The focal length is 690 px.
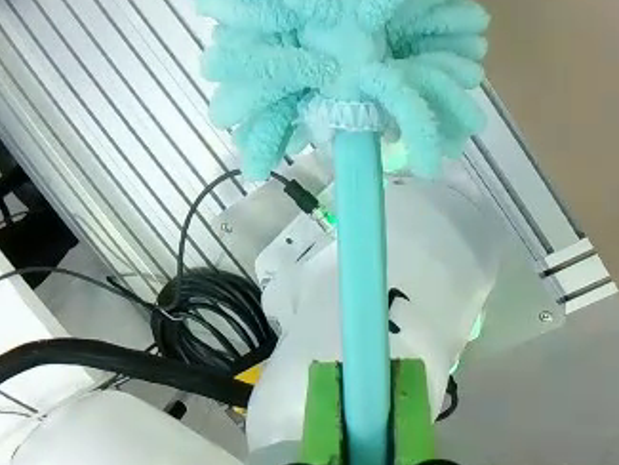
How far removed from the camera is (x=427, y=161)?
0.393ft

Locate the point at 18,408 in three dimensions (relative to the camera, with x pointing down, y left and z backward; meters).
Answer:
(0.215, 0.352, -0.761)

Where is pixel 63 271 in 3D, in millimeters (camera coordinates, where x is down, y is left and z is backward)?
(45, 271, -723)

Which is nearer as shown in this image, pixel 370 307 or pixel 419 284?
pixel 370 307

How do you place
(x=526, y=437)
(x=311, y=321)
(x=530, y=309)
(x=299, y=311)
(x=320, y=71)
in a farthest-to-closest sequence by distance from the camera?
1. (x=526, y=437)
2. (x=530, y=309)
3. (x=299, y=311)
4. (x=311, y=321)
5. (x=320, y=71)

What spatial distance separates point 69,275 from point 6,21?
0.909 ft

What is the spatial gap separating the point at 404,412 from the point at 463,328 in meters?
0.385

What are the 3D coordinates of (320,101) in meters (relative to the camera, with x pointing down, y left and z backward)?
(-0.023, -0.002, -0.119)

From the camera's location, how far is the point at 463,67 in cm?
12.7

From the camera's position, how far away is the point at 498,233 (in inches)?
21.09

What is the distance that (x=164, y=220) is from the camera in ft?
2.192

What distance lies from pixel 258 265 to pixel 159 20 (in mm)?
239

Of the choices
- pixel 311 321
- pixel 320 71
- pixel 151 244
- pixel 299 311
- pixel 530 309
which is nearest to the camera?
pixel 320 71

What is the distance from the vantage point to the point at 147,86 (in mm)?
599

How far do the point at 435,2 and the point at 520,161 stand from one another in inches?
16.14

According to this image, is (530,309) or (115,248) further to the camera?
(115,248)

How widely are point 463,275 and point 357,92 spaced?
1.304 feet

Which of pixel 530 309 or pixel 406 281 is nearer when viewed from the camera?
pixel 406 281

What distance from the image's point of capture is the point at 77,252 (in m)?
0.740

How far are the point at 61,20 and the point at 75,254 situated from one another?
10.54 inches

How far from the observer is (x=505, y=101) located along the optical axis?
1.153 feet

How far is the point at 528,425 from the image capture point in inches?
62.30

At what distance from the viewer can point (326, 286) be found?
457 mm
